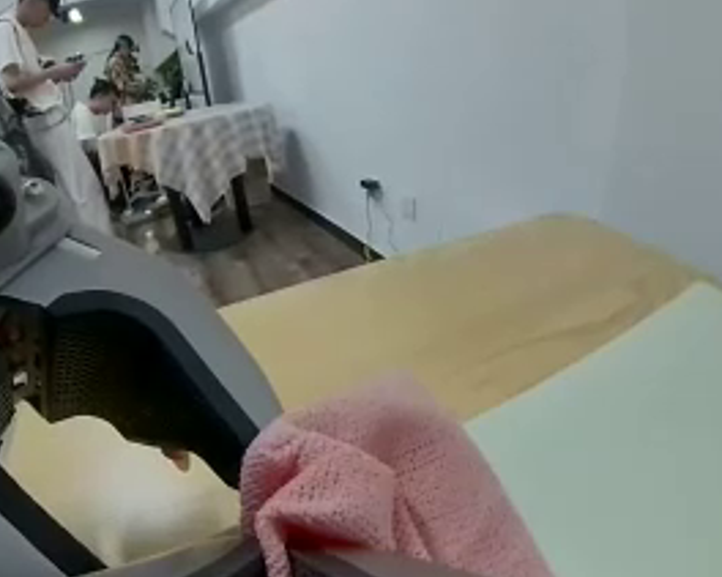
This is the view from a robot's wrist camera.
Let me know the depth of pixel [343, 47].
A. 90.7 cm
B. 167.9 cm
C. 49.0 cm
D. 311.0 cm
Answer: B
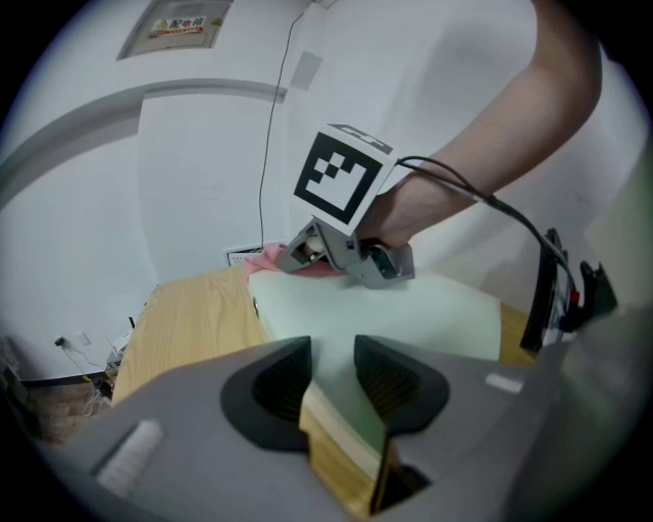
Let me know the depth of pixel [267, 211].
A. 119.9 cm
B. 70.4 cm
Answer: B
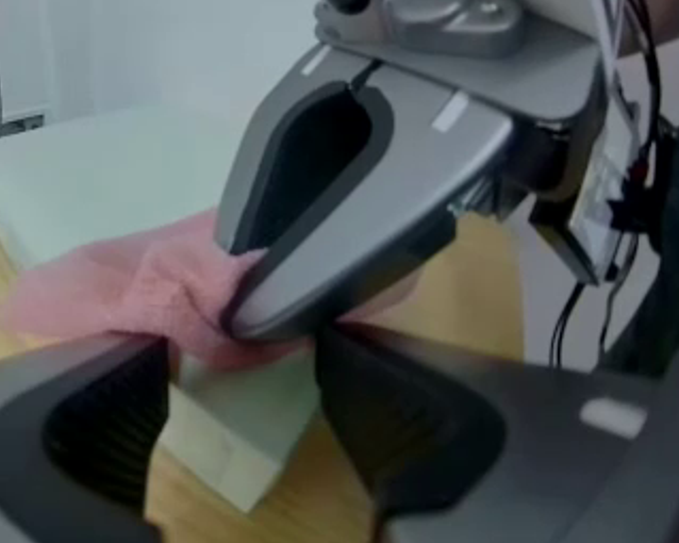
Let me know the depth of pixel [426, 307].
A. 24.3 cm
B. 5.4 cm
C. 11.5 cm
D. 2.6 cm
Answer: A
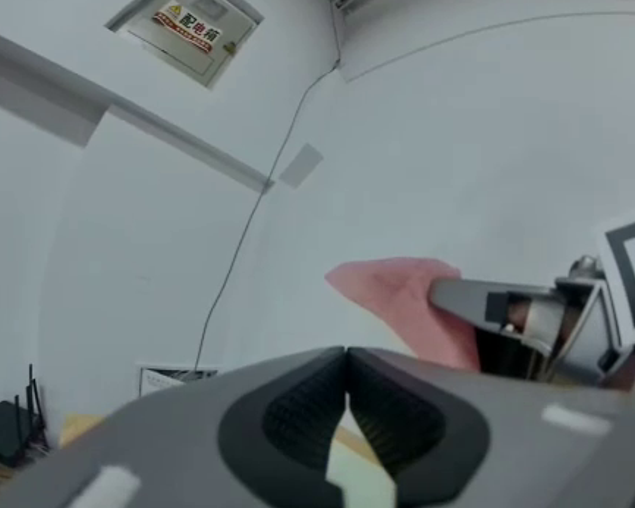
Let me know the depth of pixel [496, 226].
A. 39.6 cm
B. 83.3 cm
C. 18.8 cm
Answer: A
